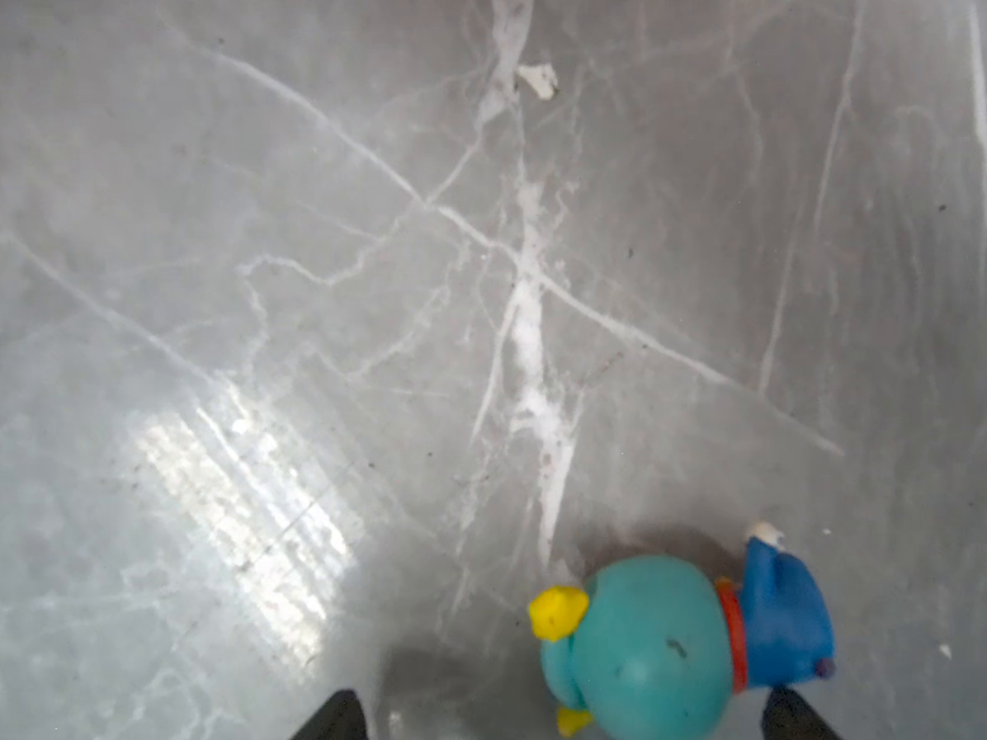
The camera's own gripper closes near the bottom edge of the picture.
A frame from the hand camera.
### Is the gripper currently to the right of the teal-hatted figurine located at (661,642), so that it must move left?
No.

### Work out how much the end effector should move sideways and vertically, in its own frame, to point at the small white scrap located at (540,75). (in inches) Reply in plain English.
The alignment correction needed for the small white scrap located at (540,75) in the gripper's own frame is 0.2in to the left and 3.7in up.

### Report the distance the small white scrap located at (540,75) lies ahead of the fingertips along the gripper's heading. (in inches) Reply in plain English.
The axial distance from the jaws to the small white scrap located at (540,75) is 2.3in.

